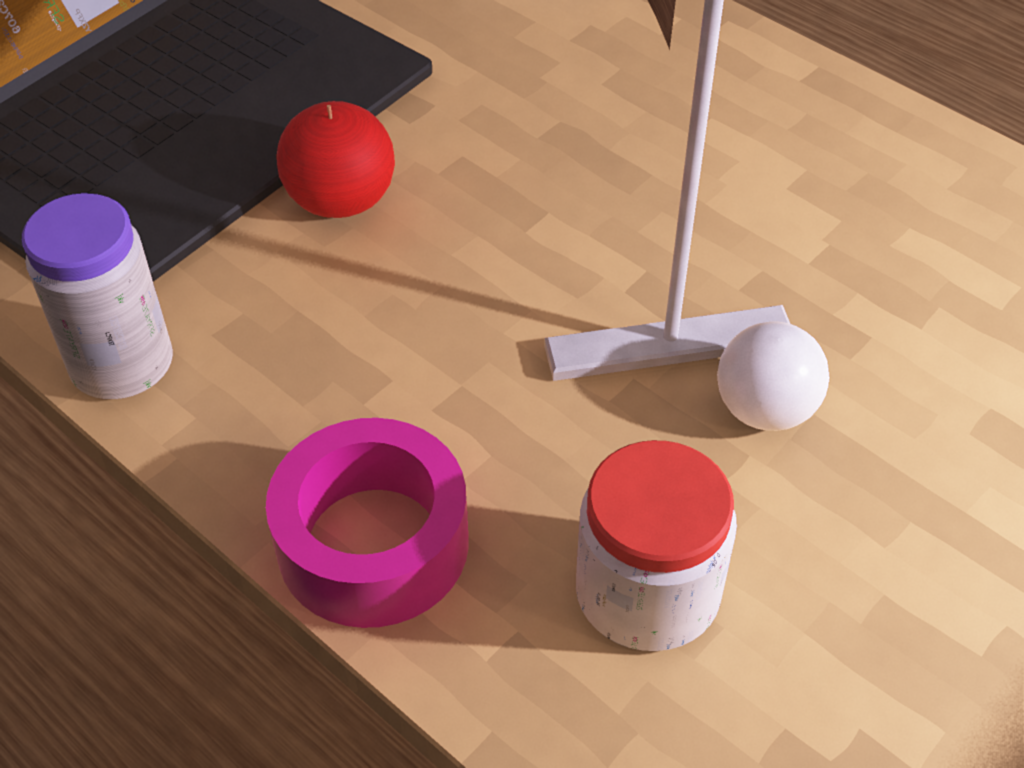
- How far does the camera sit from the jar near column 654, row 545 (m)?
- 0.695 meters.
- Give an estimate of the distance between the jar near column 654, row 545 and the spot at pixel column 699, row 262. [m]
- 0.311 meters.
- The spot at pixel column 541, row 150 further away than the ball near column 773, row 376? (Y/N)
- Y.
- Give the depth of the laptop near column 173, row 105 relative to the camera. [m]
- 1.042 meters.
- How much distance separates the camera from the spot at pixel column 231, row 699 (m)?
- 1.633 meters.
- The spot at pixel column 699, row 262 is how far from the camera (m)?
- 0.952 meters.
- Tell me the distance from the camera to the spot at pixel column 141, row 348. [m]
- 0.850 meters.
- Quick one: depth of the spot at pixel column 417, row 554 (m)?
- 0.748 meters.
